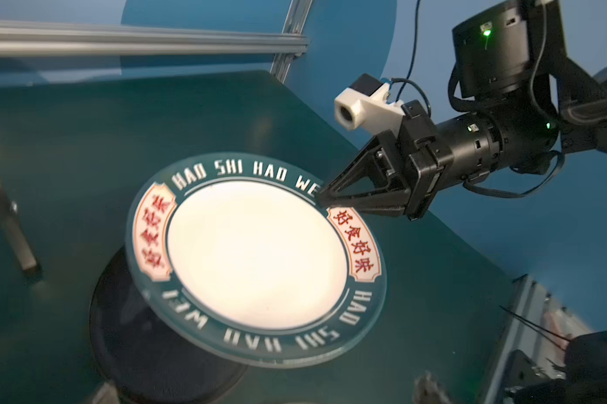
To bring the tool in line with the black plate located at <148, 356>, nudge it left.
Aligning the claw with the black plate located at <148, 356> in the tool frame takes 0.105 metres left and 0.133 metres down.
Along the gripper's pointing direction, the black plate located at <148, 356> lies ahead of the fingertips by 0.129 metres.
